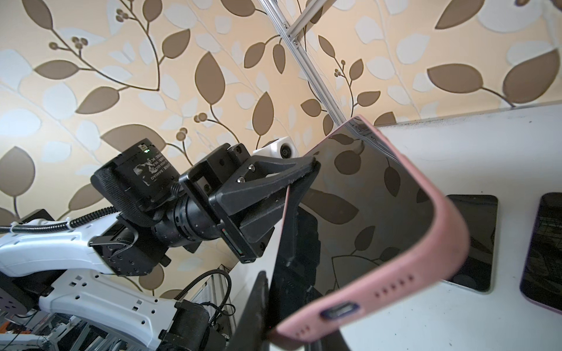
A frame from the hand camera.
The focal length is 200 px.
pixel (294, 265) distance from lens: 83 millimeters
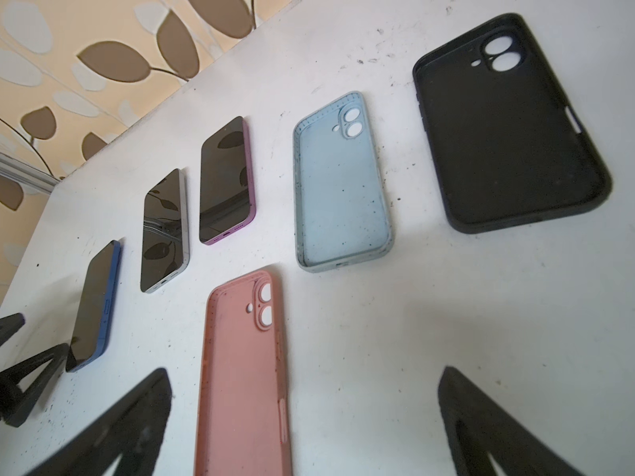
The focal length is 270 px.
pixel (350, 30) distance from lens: 300 millimeters
